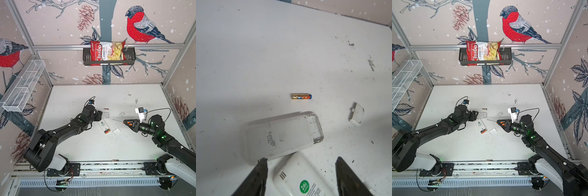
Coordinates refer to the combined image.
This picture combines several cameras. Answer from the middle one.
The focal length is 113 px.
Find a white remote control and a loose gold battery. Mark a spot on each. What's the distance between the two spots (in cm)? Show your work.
White remote control: at (297, 180), depth ≈ 16.5 cm
Loose gold battery: at (301, 96), depth ≈ 23.2 cm
Offset across the image ≈ 11.5 cm
Depth offset = 23.2 - 16.5 = 6.7 cm
Total distance = √(offset across the image² + depth offset²) = √(11.5² + 6.7²) = 13.3 cm
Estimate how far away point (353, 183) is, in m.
0.07
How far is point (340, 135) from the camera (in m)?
0.24
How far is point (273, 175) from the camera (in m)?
0.17
